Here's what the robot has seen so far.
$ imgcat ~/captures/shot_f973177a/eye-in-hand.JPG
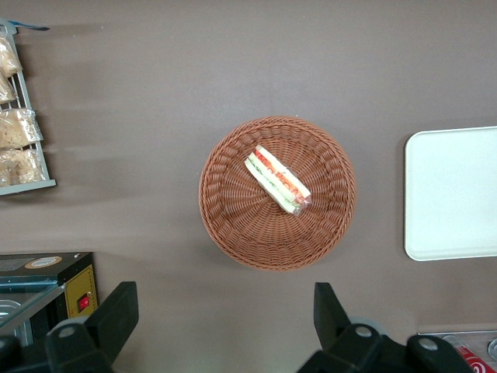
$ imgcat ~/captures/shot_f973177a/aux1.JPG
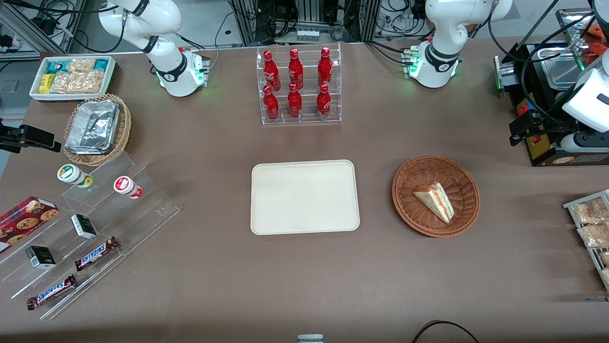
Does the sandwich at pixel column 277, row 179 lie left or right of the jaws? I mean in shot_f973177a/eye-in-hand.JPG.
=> right
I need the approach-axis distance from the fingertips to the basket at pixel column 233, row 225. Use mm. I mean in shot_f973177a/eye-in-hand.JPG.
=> 440 millimeters
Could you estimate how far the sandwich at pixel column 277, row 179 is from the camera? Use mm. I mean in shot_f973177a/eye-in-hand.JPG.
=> 513 millimeters
